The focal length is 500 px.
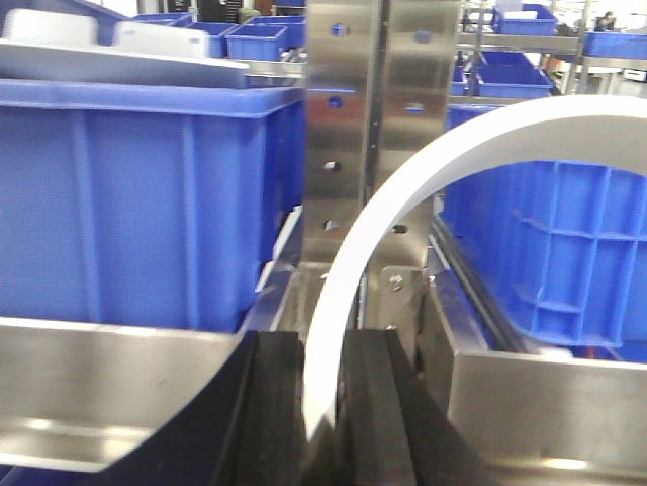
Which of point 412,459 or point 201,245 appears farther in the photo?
point 201,245

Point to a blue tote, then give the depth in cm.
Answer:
(132,203), 30.8 cm

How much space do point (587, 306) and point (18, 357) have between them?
392mm

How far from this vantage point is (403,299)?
0.423 meters

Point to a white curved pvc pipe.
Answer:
(333,305)

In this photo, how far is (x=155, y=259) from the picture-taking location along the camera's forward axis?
320 millimetres

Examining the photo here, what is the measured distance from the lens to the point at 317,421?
0.091 meters

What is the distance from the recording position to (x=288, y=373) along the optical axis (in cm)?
9.6

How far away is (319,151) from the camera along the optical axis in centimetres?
37.5

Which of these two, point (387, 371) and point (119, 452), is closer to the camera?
point (387, 371)

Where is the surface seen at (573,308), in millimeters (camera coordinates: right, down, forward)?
(188, 62, 360)

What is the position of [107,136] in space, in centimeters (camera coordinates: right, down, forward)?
(-11.9, -5.0, 29.4)

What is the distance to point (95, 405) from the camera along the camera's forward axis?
0.329 metres

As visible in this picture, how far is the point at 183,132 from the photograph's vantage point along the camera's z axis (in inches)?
11.52

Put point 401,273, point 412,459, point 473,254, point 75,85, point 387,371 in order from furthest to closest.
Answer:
point 473,254 → point 401,273 → point 75,85 → point 387,371 → point 412,459

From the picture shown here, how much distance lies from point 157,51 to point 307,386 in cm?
27.7

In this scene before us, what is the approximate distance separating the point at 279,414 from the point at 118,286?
270 mm

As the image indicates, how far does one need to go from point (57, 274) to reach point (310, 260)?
186mm

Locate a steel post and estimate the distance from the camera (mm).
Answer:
(374, 122), 369 mm

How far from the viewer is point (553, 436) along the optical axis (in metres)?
0.317
